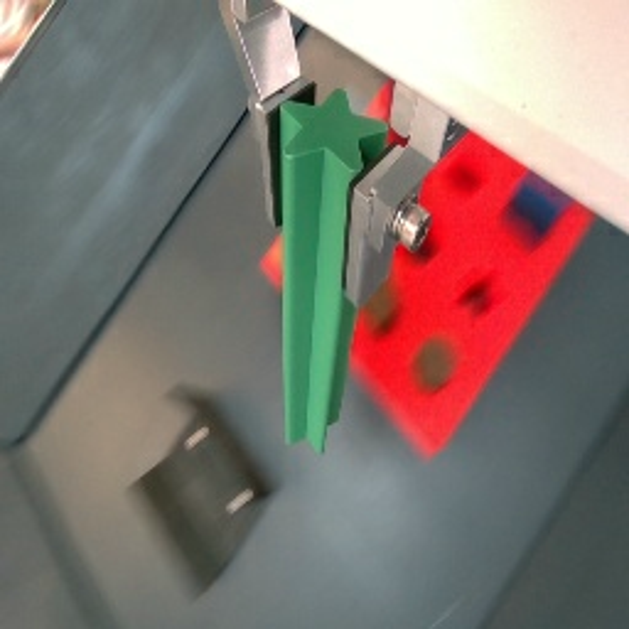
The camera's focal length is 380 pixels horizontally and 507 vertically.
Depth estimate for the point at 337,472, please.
41.1 centimeters
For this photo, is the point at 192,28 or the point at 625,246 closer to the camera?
the point at 625,246
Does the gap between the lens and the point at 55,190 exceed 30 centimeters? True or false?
true
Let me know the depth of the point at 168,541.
40.3 centimeters
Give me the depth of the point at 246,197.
50.0 centimeters
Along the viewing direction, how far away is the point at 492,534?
36.8 centimeters
